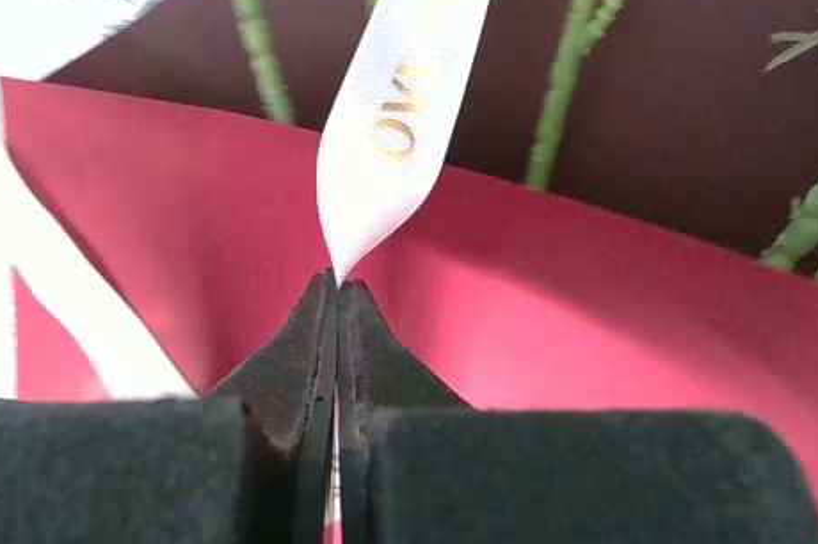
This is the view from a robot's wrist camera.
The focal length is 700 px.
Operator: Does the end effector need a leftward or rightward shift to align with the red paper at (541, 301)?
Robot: Confirmed: right.
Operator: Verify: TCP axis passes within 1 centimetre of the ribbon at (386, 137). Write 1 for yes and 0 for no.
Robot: 0
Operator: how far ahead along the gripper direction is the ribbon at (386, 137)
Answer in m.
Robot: Looks like 0.021 metres.
